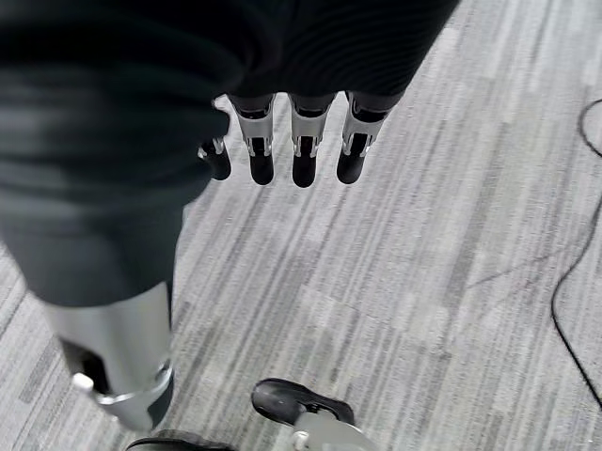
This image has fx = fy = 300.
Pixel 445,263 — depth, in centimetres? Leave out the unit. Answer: 60.2
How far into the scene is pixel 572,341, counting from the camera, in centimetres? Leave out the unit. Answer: 55.9
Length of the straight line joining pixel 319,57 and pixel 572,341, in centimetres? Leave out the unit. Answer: 76.0
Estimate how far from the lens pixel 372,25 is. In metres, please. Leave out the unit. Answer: 0.069
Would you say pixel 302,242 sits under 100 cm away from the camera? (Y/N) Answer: Y
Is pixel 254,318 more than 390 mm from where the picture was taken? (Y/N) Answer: Y
